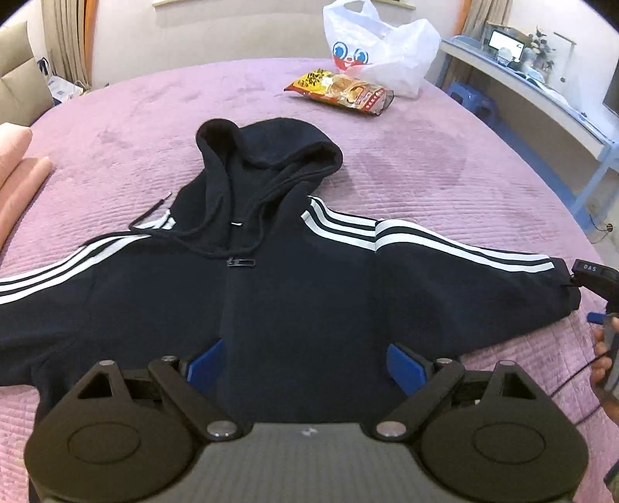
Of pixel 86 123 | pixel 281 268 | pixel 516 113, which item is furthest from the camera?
pixel 516 113

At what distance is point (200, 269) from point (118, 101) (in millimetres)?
883

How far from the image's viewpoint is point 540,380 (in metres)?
0.259

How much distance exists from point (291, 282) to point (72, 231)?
37.8 centimetres

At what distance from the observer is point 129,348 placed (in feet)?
0.832

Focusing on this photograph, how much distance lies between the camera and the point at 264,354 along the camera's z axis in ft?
0.877

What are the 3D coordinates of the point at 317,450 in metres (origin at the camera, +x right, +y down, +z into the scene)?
(0.002, 0.037, 0.052)

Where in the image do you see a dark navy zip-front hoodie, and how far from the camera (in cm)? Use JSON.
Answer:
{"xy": [294, 294], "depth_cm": 30.5}

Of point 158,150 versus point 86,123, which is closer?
point 158,150

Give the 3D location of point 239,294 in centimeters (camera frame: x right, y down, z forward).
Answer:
(-7.5, 2.3, 30.4)

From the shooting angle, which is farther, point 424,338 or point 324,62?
point 324,62

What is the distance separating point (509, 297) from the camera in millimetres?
306

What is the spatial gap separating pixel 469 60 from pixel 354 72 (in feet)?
3.711

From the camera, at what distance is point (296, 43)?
134.5 centimetres

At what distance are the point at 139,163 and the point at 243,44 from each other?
55.91 inches

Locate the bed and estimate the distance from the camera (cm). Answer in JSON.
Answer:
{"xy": [445, 163], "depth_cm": 51.7}

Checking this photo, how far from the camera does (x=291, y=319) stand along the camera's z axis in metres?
0.289

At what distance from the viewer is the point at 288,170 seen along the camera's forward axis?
1.328ft

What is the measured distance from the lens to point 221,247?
0.337 m
